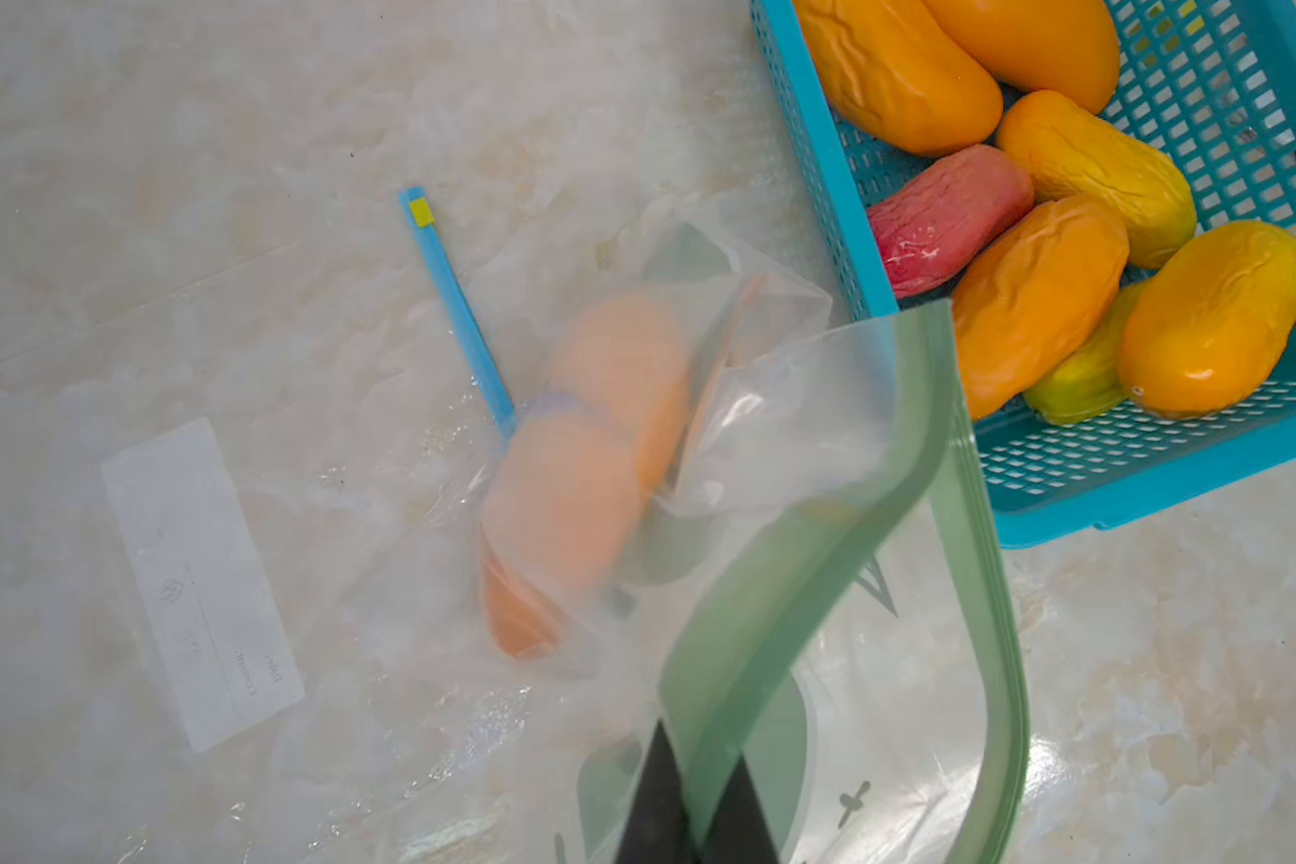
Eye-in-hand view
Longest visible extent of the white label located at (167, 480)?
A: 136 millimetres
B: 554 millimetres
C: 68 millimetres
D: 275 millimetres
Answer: A
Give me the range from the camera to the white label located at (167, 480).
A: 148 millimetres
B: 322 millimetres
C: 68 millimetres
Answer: B
